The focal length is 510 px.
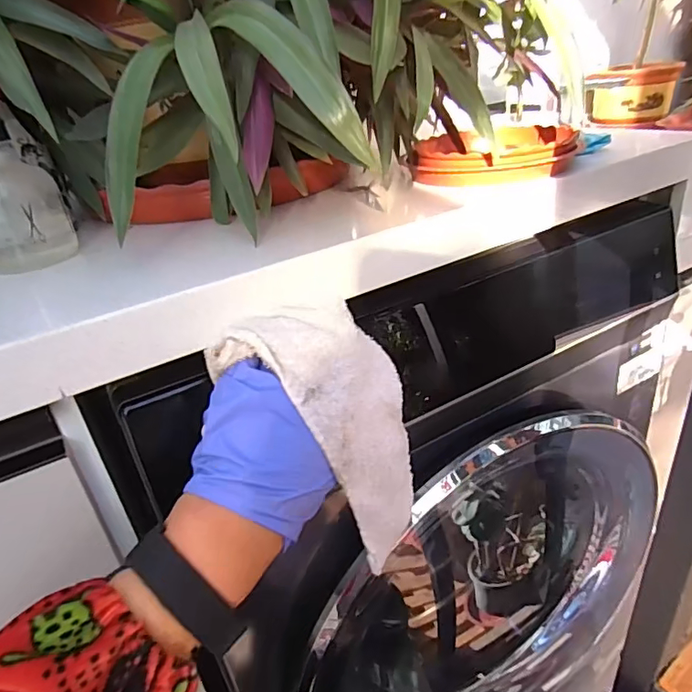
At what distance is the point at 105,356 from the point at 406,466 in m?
0.215

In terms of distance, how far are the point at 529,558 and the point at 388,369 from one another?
537mm

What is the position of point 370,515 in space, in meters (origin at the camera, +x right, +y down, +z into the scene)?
(0.016, 0.110, 0.335)

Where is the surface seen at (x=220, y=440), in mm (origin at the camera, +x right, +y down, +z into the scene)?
(-72, 54, 295)

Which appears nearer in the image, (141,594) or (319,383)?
(141,594)

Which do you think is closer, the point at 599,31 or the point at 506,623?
the point at 506,623

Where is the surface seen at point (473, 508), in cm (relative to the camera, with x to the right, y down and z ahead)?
(19.3, 24.7, 77.9)

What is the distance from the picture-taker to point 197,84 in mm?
254

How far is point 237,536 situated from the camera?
11.14 inches

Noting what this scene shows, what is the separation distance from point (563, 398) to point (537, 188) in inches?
8.95

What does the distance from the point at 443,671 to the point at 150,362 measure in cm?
63.0

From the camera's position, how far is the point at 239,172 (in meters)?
0.363

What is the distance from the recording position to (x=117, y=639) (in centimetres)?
23.5

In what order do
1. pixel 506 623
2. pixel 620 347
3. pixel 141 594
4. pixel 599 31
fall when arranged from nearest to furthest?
pixel 141 594 → pixel 620 347 → pixel 506 623 → pixel 599 31

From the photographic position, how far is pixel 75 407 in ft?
1.184

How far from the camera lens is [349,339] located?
34.5 cm

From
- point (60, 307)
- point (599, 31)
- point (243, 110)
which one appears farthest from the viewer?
point (599, 31)

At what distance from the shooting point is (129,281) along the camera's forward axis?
45.1cm

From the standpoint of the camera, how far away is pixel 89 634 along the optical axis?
9.27 inches

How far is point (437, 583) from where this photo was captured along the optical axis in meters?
0.677

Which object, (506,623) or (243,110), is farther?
(506,623)

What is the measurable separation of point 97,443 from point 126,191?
0.183 m
